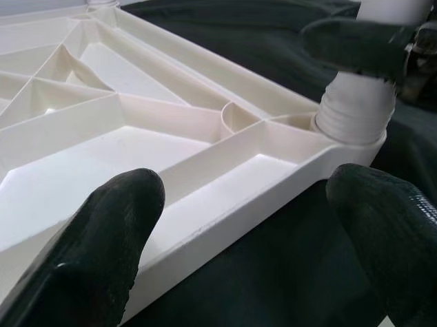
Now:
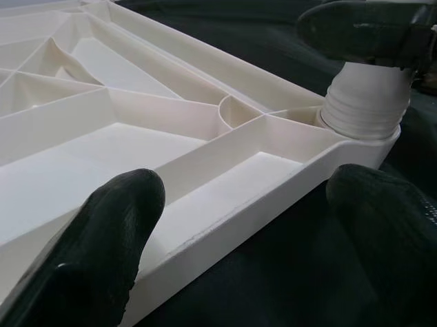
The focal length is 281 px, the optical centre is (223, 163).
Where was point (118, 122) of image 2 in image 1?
[127, 126]
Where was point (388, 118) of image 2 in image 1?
[374, 125]
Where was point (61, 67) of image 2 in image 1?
[72, 72]
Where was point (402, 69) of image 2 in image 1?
[385, 80]
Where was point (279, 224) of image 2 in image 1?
[275, 221]
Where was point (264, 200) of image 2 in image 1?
[261, 198]
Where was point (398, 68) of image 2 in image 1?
[382, 79]
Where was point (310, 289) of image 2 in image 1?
[302, 278]
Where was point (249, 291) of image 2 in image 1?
[247, 279]
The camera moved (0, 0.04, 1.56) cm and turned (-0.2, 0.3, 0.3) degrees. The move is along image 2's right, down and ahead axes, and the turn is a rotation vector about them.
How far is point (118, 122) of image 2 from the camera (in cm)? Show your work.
Same point in image 1: (127, 126)
Lens distortion: small
With the camera's turn undone = (127, 126) rotated by (0.2, -0.3, -0.3) degrees = (125, 125)
Disparity in x = 125 - 118 = 7 px, too small to triangulate
Depth by eye: about 22.3 cm
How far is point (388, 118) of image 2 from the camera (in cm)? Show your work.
Same point in image 1: (374, 125)
Lens distortion: small
With the camera's turn undone = (374, 125) rotated by (0.2, -0.3, -0.3) degrees = (372, 123)
Disparity in x = 372 - 388 = -16 px
Pixels from centre = 372 - 223 = 149 px
Depth = (focal length * move right - pixels from centre * move ahead) / disparity = (281 * 0 - 149 * 1.56) / (-16) = (0 - 232.44) / (-16) = -232.44 / (-16) = 14.5 cm
